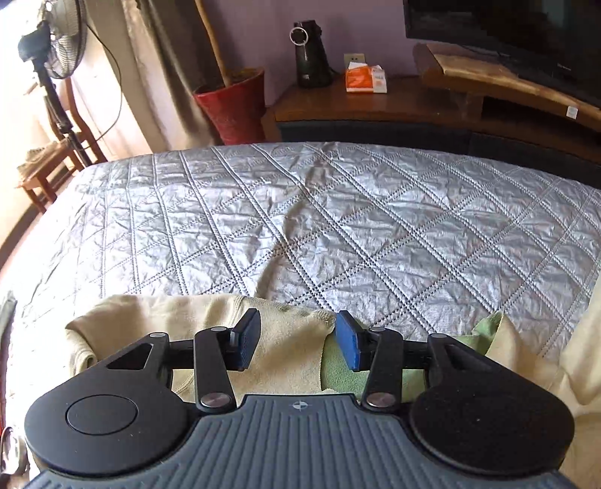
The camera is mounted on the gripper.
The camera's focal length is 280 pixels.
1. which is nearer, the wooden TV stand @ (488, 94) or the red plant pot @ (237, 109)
the wooden TV stand
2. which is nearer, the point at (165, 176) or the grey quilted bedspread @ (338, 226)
the grey quilted bedspread @ (338, 226)
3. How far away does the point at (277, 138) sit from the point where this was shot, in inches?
approx. 33 in
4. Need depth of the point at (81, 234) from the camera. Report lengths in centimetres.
approx. 35 cm
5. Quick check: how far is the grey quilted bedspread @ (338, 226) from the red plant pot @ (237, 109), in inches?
approx. 29 in
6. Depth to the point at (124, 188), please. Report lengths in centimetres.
approx. 38 cm
